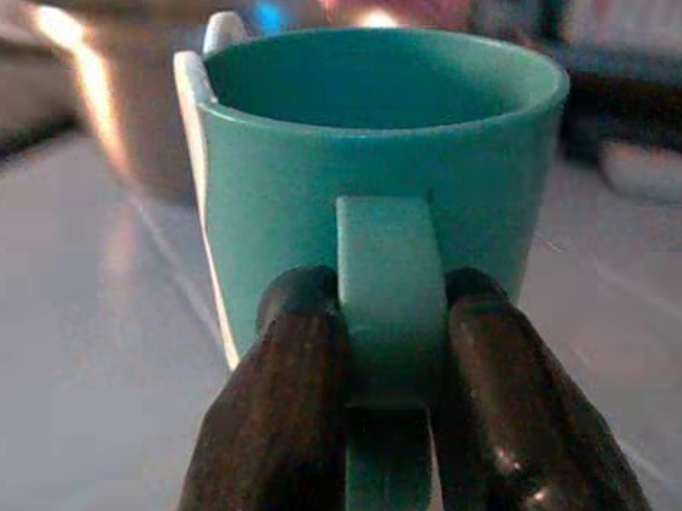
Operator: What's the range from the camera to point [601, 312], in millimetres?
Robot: roughly 280mm
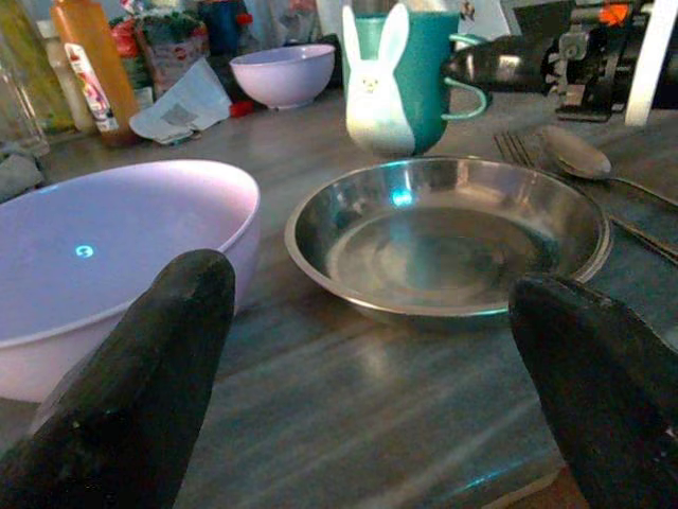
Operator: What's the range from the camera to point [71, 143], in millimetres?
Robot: roughly 537mm
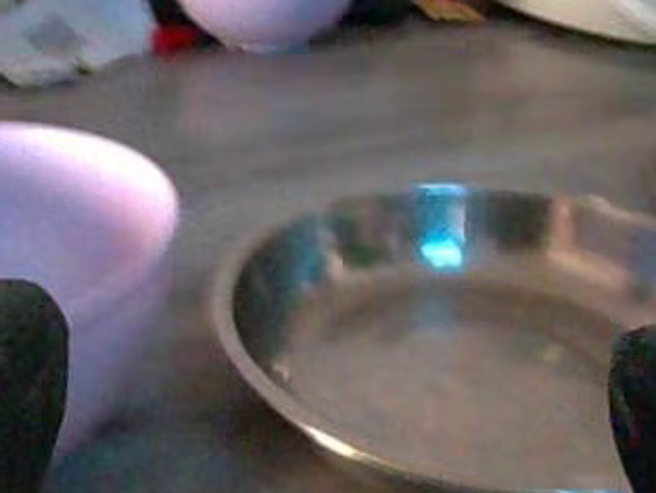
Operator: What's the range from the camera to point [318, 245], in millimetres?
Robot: roughly 275mm
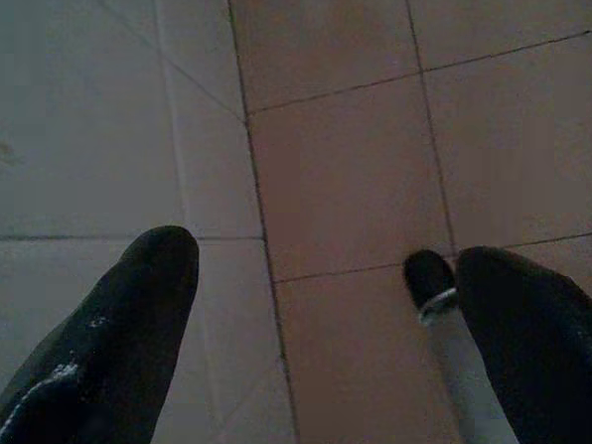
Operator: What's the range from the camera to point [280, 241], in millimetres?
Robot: roughly 679mm
